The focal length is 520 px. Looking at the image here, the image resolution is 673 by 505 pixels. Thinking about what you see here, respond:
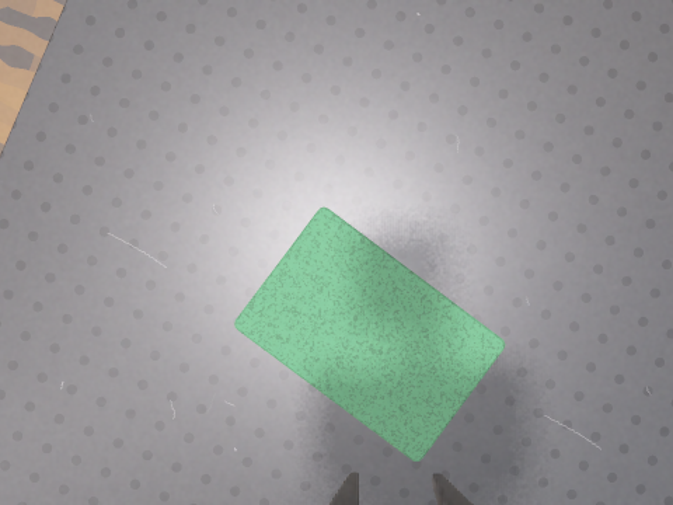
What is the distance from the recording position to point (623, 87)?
263 millimetres

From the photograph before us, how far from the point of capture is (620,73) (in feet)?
0.863

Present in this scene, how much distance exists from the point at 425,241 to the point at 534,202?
61mm

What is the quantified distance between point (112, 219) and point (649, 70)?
0.290 metres

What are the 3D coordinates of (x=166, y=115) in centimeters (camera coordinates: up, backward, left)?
(7.1, -27.2, 8.8)

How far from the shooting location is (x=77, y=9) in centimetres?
27.4

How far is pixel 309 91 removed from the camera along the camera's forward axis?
269 mm

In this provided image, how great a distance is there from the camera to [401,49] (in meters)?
0.267

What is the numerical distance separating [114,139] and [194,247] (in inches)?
2.73

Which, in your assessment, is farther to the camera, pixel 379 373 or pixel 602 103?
pixel 602 103

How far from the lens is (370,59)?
10.55 inches

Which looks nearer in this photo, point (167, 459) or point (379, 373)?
point (379, 373)

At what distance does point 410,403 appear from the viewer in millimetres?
232

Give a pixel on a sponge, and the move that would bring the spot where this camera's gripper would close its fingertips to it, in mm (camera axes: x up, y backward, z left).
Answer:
[369,334], offset (19, -105, 0)

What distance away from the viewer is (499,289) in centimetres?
26.5

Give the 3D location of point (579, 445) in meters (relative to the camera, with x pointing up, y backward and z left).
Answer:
(-0.101, -0.263, -0.127)

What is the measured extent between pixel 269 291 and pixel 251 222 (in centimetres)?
5.0
